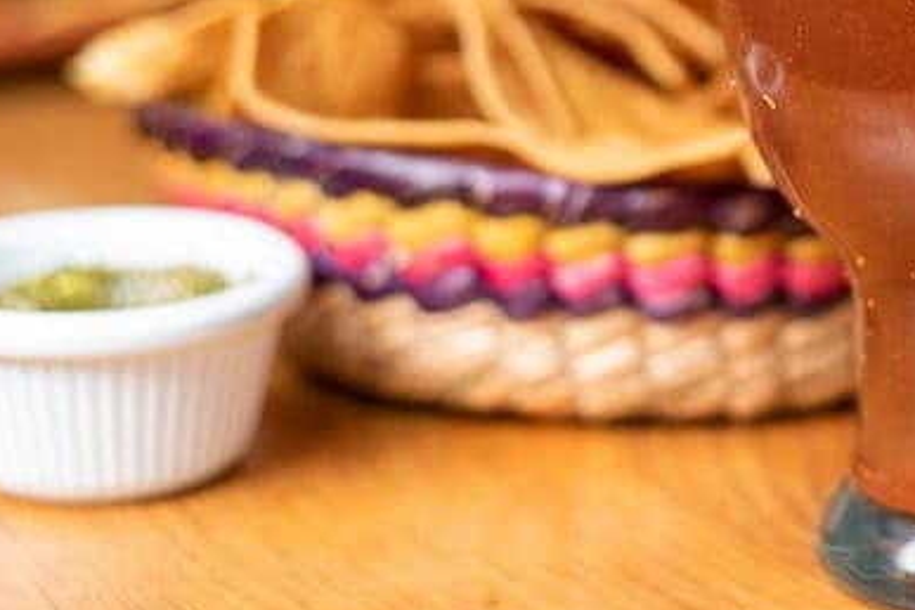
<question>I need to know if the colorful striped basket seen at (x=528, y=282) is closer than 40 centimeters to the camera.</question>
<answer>no</answer>
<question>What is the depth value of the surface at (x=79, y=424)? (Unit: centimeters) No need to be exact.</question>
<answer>Estimated at 79 centimeters.</answer>
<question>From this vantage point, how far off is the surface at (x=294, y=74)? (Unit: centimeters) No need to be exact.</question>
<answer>It's 88 centimeters away.</answer>
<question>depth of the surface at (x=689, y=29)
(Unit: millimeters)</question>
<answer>It's about 899 millimeters away.</answer>
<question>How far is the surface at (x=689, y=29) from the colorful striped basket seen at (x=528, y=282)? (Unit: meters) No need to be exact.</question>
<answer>About 0.09 meters, straight-line.</answer>
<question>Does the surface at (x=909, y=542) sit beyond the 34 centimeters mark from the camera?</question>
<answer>yes</answer>
